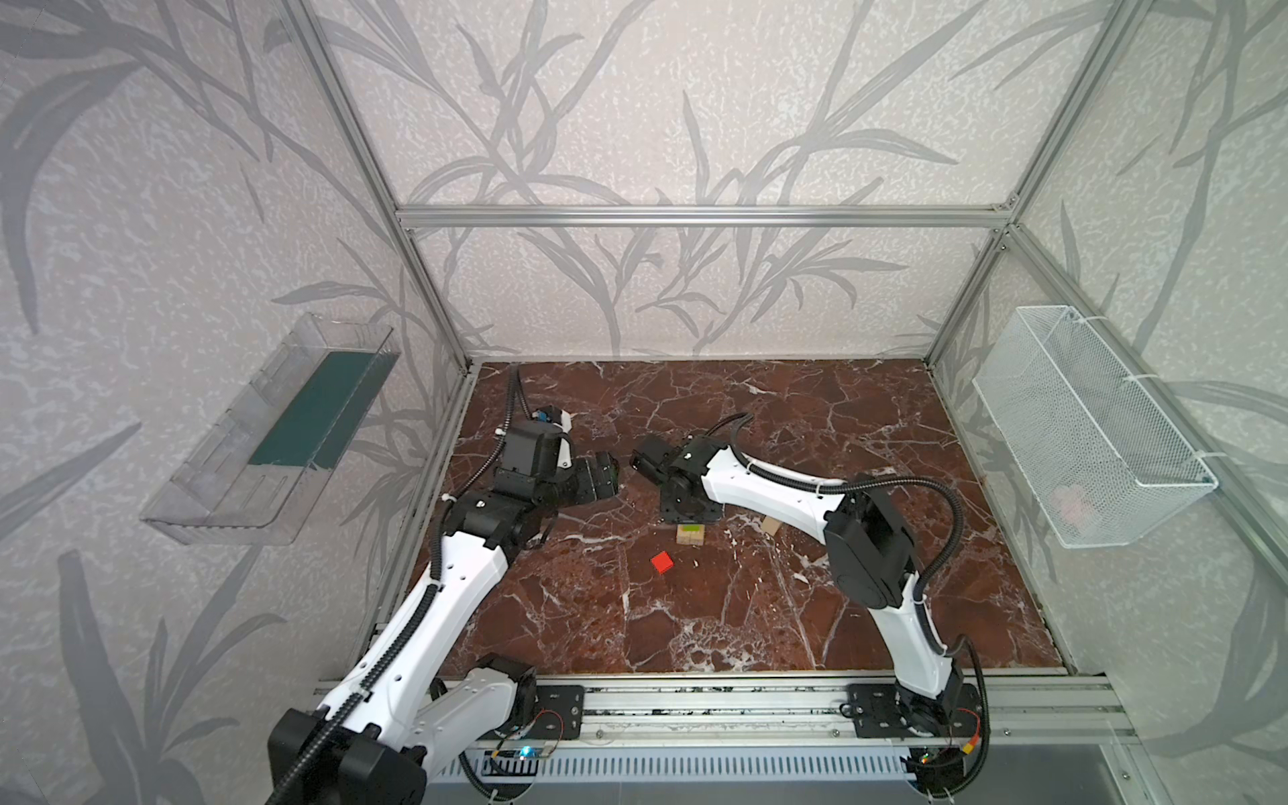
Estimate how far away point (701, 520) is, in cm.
82.0
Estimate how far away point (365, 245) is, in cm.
90.9
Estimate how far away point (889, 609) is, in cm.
55.9
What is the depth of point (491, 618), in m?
0.852
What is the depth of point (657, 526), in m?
0.959
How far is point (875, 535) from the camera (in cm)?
55.7
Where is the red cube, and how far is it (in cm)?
(662, 561), 90.3 cm
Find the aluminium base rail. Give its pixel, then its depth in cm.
(726, 709), 76.6 cm
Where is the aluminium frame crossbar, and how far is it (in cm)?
(408, 217), 95.5 cm
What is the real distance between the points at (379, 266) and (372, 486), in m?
0.419
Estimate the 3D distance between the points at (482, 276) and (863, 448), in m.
0.918
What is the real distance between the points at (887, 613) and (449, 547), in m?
0.489
